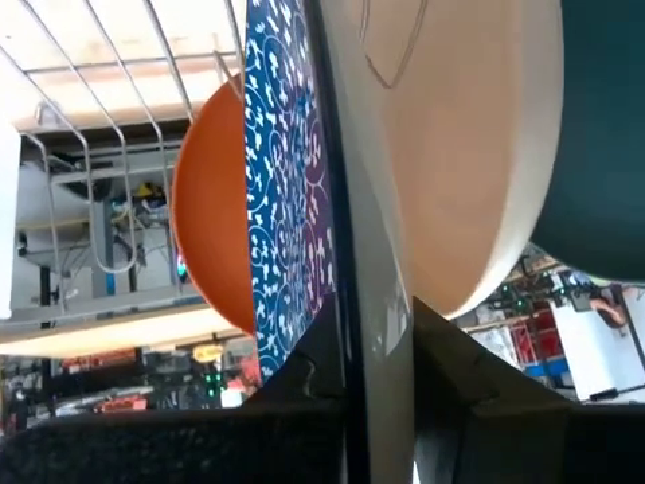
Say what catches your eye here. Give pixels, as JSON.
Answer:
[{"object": "blue patterned plate", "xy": [280, 202]}, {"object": "pale cream bowl", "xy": [470, 149]}]

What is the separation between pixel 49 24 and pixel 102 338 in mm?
1708

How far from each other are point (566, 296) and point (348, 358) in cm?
384.7

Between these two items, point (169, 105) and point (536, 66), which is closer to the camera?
point (536, 66)

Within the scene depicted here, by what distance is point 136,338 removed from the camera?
6.204ft

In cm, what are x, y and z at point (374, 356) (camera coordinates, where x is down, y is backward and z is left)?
(1.8, -6.9, -0.8)

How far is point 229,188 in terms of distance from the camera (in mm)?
272

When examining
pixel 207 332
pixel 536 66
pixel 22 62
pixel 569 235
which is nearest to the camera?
pixel 536 66

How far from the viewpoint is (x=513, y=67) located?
10.9cm

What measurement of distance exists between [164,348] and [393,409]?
255.6cm

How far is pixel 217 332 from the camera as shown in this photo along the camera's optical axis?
2236 millimetres

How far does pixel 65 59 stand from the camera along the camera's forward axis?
0.267m

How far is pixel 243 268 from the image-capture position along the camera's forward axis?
0.279 metres

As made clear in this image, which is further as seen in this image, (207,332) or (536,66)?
(207,332)

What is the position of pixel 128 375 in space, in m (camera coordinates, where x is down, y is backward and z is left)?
(0.751, -2.519, 1.086)

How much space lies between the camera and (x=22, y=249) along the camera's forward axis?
2.502m

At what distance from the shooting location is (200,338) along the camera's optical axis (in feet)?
7.465

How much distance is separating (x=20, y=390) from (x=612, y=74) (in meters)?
2.821
